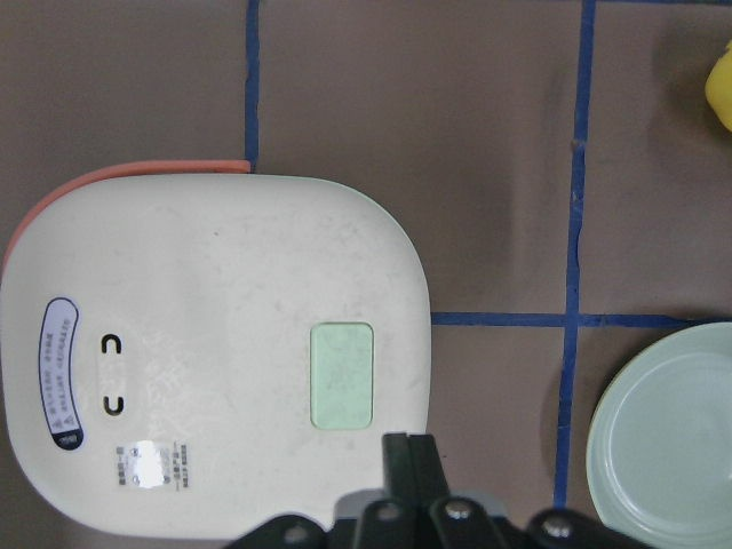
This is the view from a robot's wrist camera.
Which one's further back, the surface at (81, 419) or the surface at (702, 106)?

the surface at (702, 106)

How far is the surface at (57, 291) from where the picture was taken? No need to be exact. Say it as you would aloud.

twenty-one centimetres

Depth reading at the surface at (81, 315)? No need to be exact. Say it as you would aloud.

twenty-one centimetres

distance camera the surface at (561, 227)
No need to be exact. Say it as you would aloud.

forty centimetres

Determine whether the surface at (689, 126) is located at a distance greater than 25 centimetres from the camera.

yes

How far is the surface at (689, 126) located from the surface at (561, 227)? No need to be exact. Say it as you would aloud.

twelve centimetres

